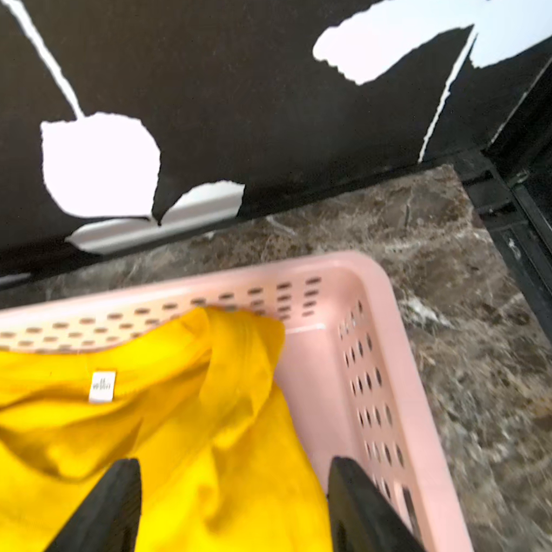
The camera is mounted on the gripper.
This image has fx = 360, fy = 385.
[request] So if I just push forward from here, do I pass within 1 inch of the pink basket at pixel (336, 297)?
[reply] No.
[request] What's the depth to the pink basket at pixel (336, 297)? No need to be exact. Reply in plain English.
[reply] 8 inches or so.
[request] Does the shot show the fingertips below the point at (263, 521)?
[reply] No.
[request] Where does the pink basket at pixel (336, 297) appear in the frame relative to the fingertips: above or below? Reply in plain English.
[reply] In the frame, the pink basket at pixel (336, 297) is above the fingertips.
